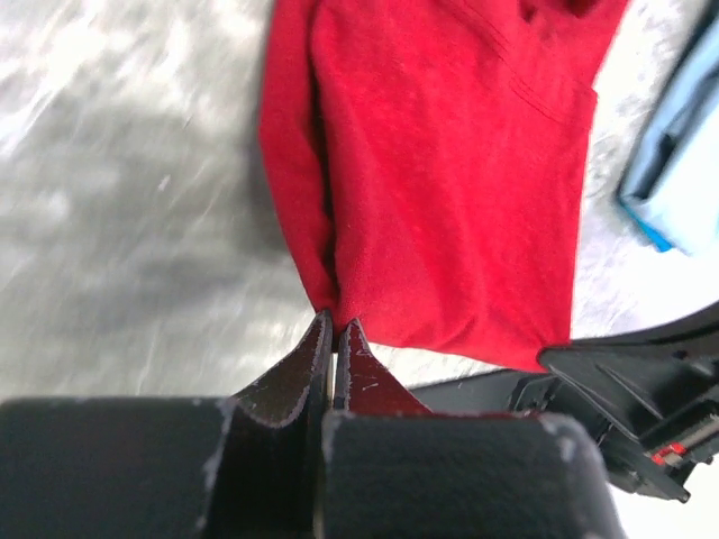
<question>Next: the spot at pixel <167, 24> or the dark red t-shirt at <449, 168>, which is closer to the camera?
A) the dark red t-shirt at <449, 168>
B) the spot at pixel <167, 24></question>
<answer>B</answer>
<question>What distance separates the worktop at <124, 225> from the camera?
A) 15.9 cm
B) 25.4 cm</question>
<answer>A</answer>
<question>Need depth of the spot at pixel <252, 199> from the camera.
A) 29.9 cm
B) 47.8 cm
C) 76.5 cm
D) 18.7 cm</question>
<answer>D</answer>
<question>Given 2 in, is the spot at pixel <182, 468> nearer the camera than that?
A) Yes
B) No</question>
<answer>A</answer>
